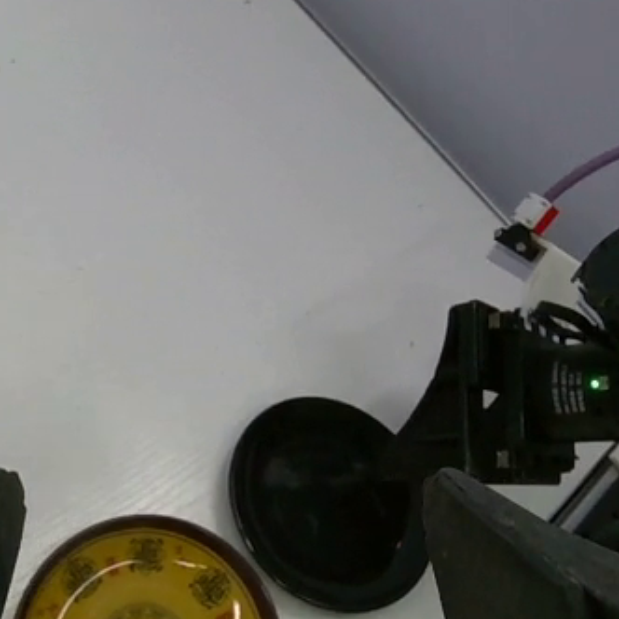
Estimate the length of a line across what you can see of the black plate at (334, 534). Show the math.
Actual size ~ 14.6 cm
Edge pixels: (280, 403), (373, 609)
Size in the image = sqrt((373 - 280)**2 + (609 - 403)**2) = 226 px
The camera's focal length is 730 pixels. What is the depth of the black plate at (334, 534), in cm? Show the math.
Distance = focal length * actual size / size in the image = 730 * 14.6 / 226 = 47.2 cm
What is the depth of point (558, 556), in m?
0.094
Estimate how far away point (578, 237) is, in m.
0.740
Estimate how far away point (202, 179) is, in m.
0.597
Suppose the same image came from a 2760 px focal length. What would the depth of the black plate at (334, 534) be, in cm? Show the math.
Distance = focal length * actual size / size in the image = 2760 * 14.6 / 226 = 178.3 cm
